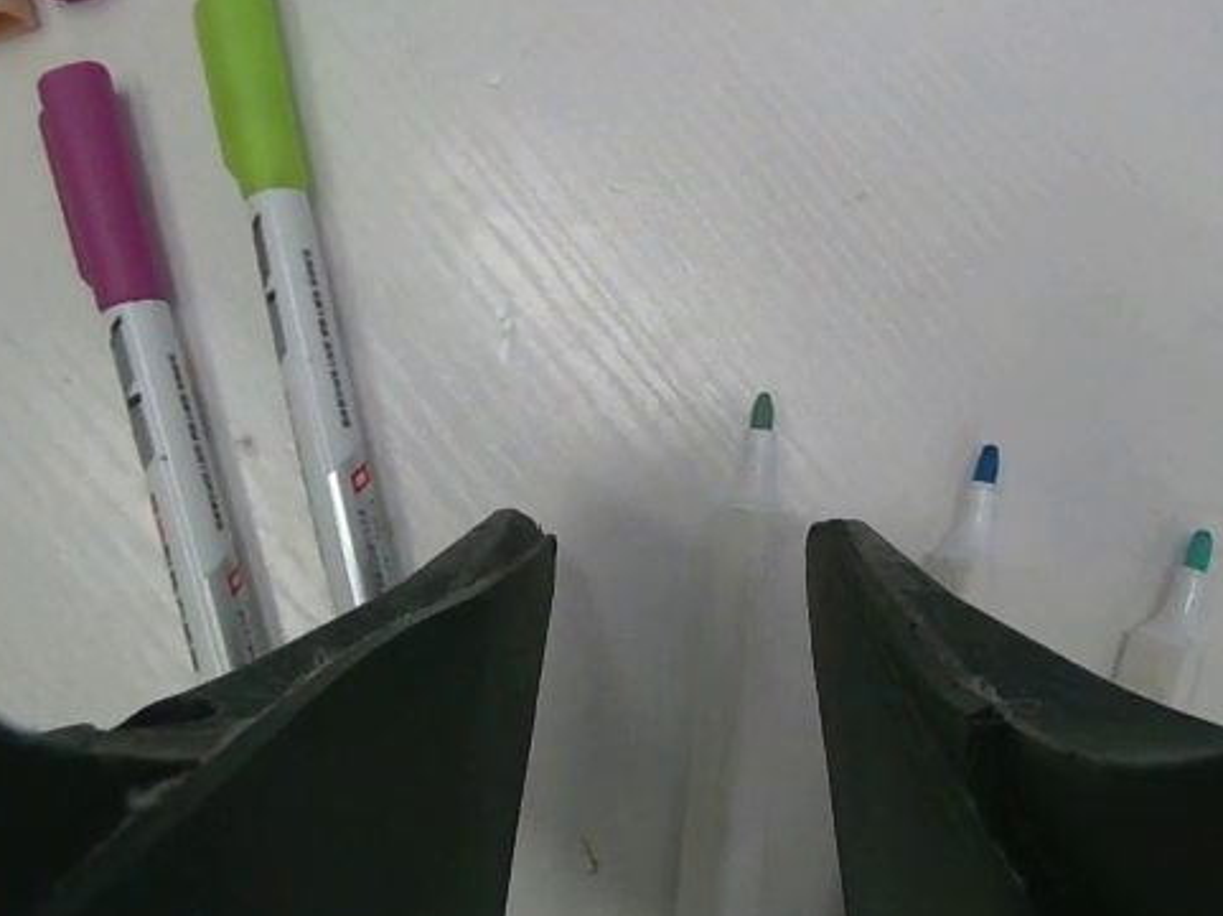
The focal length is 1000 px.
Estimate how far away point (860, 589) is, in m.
0.109
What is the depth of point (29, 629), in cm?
16.5
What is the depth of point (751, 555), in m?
0.167
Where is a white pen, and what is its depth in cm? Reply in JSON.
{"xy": [725, 825], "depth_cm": 16.6}
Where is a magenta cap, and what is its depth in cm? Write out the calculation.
Pixel: (80, 120)
Edge pixels: (66, 66), (130, 301)
Span in the image = √((130 - 66)² + (301 - 66)²) = 244 px
True span ≈ 4.1 cm
Distance from the camera = focal length · true span / span in the image = 1000 · 4.1 / 244 = 16.8 cm
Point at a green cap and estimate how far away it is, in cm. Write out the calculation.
Pixel: (237, 36)
Edge pixels: (210, 84), (287, 68)
Span in the image = √((287 - 210)² + (84 - 68)²) = 79 px
True span ≈ 1.3 cm
Distance from the camera = focal length · true span / span in the image = 1000 · 1.3 / 79 = 16.5 cm
